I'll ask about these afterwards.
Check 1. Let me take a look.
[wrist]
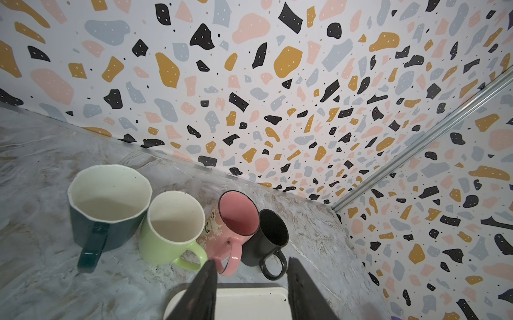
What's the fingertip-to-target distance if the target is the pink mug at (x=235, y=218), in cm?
Roughly 29 centimetres.

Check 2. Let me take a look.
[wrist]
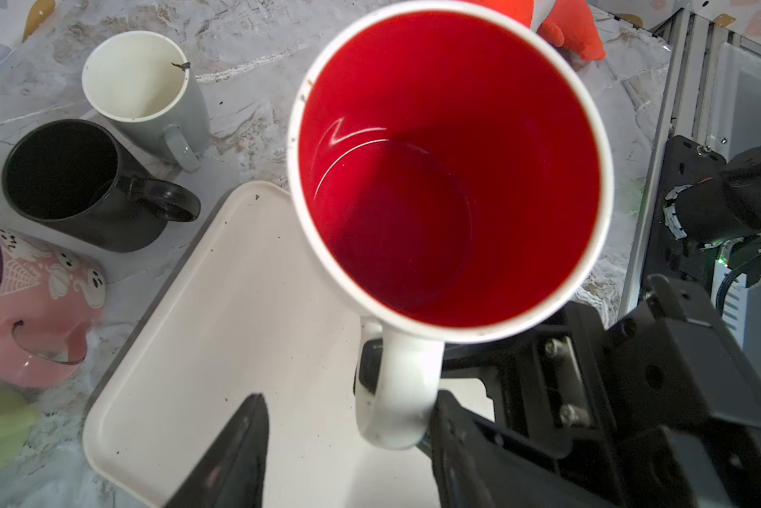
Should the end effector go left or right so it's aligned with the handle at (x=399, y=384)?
Pretty sure it's right.

